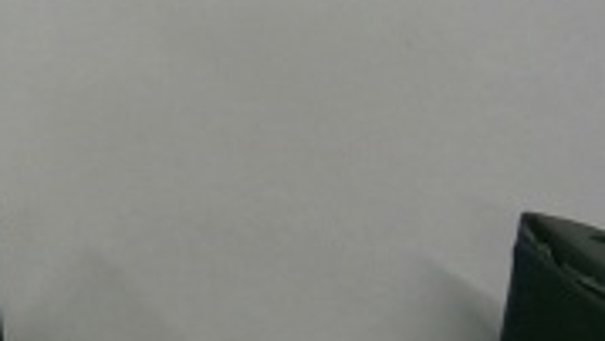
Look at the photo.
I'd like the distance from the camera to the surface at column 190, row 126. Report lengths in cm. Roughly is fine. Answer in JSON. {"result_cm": 13}
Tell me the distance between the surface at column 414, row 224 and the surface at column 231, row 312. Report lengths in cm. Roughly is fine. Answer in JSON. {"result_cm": 3}
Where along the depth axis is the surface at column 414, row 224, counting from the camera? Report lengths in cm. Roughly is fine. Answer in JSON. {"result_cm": 12}
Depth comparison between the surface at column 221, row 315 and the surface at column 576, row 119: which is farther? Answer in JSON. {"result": "surface at column 576, row 119"}
